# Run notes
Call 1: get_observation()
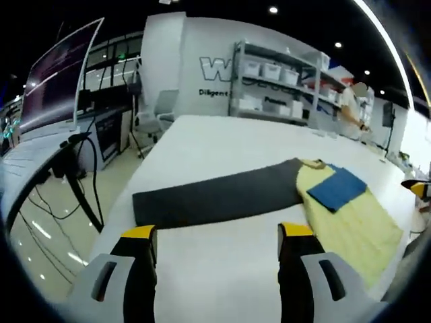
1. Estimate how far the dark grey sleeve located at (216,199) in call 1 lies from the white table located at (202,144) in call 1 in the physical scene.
About 27.1 centimetres.
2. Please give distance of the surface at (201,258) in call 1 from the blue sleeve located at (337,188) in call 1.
About 36.6 centimetres.
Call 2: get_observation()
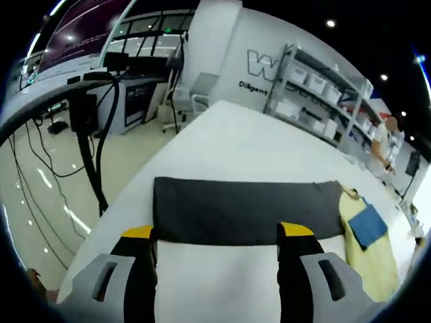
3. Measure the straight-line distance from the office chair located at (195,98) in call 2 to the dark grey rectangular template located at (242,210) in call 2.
About 194.3 centimetres.
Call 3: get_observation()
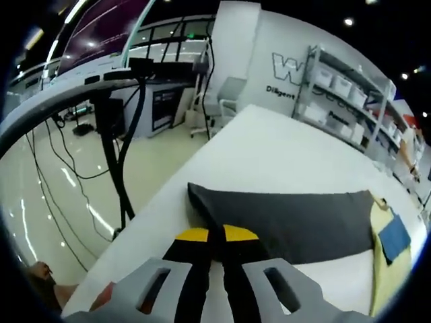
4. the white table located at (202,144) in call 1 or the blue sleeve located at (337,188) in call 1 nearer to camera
The blue sleeve.
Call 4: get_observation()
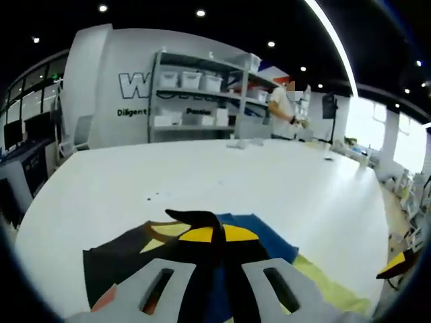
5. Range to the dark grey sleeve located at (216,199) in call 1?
About 24.8 centimetres.
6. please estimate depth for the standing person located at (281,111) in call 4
About 144.1 centimetres.
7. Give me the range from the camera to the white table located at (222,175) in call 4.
About 51.8 centimetres.
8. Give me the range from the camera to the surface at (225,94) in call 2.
About 237.5 centimetres.
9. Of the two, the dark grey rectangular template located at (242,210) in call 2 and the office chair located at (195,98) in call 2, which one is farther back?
The office chair.
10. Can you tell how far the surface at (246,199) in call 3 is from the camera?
About 17.0 centimetres.
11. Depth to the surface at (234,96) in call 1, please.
About 234.7 centimetres.
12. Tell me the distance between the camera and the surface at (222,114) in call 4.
About 234.1 centimetres.
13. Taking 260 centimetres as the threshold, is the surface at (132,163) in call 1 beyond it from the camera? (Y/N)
N.
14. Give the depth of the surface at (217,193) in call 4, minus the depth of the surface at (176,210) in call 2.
25.4 centimetres.
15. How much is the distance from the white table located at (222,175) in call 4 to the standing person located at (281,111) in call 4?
About 131.0 centimetres.
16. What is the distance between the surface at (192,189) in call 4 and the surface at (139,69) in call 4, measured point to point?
About 245.4 centimetres.
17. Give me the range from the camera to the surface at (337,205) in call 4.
About 34.5 centimetres.
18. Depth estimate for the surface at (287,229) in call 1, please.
About 9.1 centimetres.
